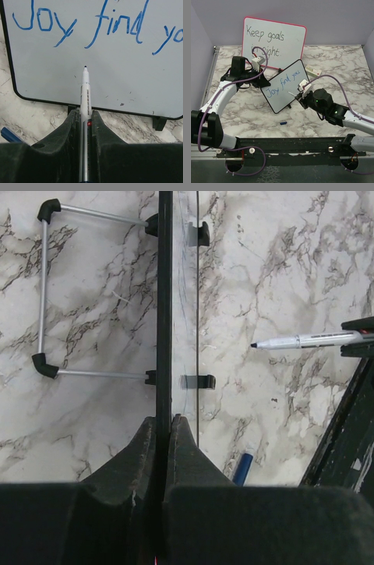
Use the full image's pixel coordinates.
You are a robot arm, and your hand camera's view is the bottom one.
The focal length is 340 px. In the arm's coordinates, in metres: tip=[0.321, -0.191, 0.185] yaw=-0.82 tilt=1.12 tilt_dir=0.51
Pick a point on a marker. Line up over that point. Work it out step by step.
Marker: at (309, 339)
Where the gripper would land: (88, 435)
Error right in the picture ≈ 0.113 m
Error up in the picture ≈ 0.060 m
Picture right, in the arm's axes = (cos(yaw), sin(yaw)) = (cos(-0.82), sin(-0.82)) = (0.682, -0.731)
Picture up, in the arm's axes = (-sin(yaw), cos(yaw)) = (0.731, 0.682)
Move = error right × picture right + error up × picture up = 0.113 × (0.682, -0.731) + 0.060 × (0.731, 0.682) = (0.121, -0.042) m
Goal = tip + move = (0.321, -0.191) + (0.121, -0.042) = (0.442, -0.233) m
Distance to move = √(0.121² + (-0.042)²) = 0.128 m
Lined up before moving (within 0.02 m)? 0.128 ≥ 0.02, so no
